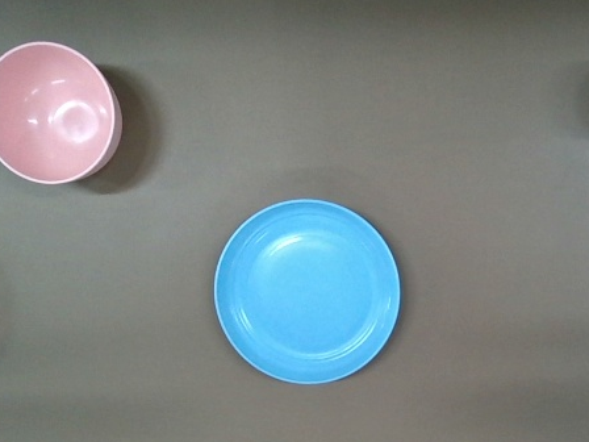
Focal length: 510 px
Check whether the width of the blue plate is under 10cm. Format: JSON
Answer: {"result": false}
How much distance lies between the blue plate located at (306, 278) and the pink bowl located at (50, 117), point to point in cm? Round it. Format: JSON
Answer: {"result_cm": 32}
